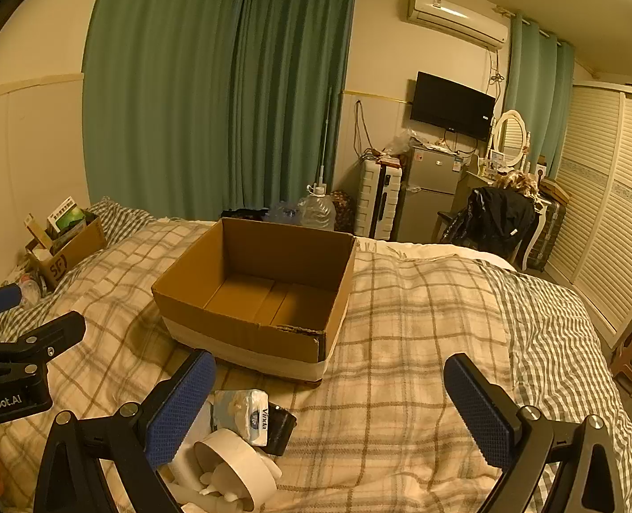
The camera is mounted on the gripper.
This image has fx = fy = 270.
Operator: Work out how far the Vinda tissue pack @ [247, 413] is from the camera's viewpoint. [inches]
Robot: 8
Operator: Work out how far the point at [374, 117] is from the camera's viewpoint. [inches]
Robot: 79
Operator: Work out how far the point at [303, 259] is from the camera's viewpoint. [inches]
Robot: 17
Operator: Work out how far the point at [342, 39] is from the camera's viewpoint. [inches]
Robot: 68
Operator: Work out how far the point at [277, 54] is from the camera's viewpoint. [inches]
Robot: 73
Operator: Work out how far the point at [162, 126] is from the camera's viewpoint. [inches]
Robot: 46
